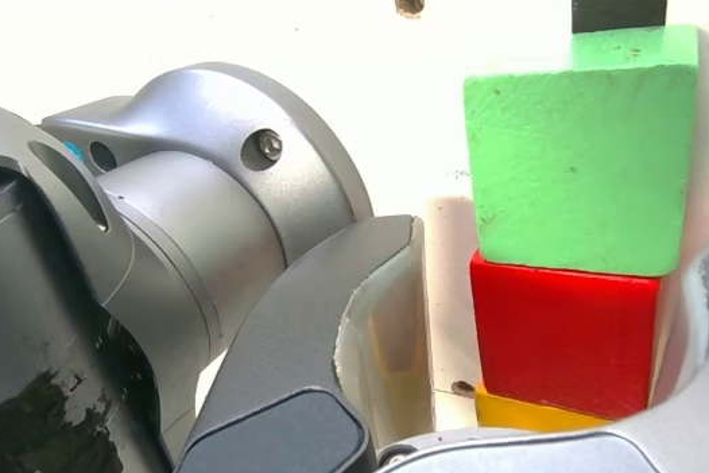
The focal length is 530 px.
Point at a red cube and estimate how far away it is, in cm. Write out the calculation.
Position in the image: (565, 329)
Opposite edges: (475, 326), (653, 351)
Span in pixels = √((653 − 475)² + (351 − 326)²) = 180 px
Actual span ≈ 3.9 cm
Depth = focal length × actual span / span in pixels = 530 × 3.9 / 180 = 11.5 cm
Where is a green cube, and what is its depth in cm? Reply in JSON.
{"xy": [584, 154], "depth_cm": 9.7}
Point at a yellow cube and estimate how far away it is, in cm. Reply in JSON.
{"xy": [538, 414], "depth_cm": 13.2}
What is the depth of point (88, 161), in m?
0.176
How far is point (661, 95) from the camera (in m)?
0.087
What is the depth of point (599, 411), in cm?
12.4
